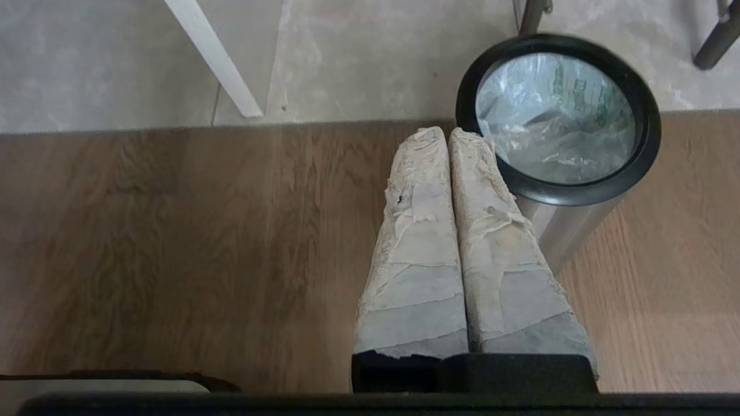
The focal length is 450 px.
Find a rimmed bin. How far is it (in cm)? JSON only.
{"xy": [554, 99], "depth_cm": 55.5}
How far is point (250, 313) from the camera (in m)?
0.696
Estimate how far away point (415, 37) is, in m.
0.922
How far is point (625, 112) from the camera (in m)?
0.494
